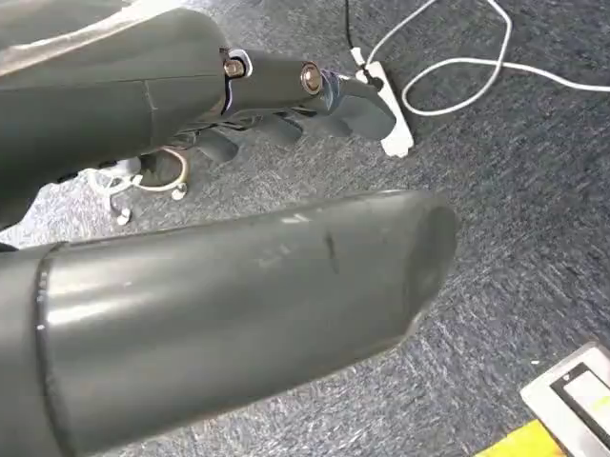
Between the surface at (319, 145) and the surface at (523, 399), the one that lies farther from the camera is the surface at (319, 145).
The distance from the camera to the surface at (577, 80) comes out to 0.703 metres.
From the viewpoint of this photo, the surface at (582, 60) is 0.714 metres away.
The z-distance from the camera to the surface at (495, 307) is 0.606 metres.
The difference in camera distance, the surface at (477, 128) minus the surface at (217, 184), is -0.249 metres.
